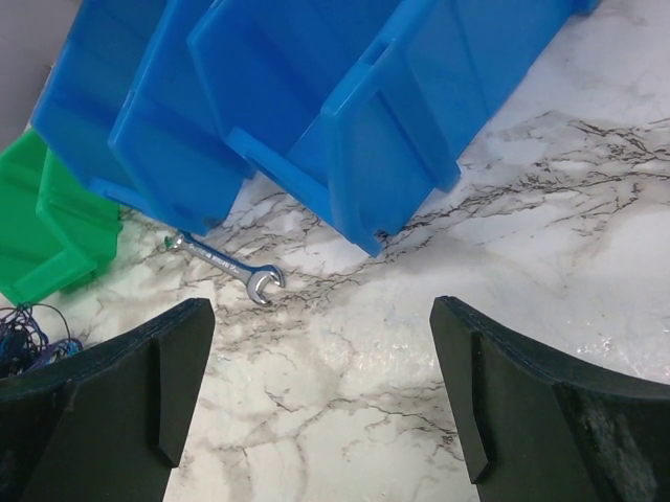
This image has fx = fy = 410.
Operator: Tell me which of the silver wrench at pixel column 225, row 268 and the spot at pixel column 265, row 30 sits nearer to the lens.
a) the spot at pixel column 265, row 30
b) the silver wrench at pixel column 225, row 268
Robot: a
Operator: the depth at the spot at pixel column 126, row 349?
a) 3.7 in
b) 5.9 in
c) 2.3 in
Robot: a
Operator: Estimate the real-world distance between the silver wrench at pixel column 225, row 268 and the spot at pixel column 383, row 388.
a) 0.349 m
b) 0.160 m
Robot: b
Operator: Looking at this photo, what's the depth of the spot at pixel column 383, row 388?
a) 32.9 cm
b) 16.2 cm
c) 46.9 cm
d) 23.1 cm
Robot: d
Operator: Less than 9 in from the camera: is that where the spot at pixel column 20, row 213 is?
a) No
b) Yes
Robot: a
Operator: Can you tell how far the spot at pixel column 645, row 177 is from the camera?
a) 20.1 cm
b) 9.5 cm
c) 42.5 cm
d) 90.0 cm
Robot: a
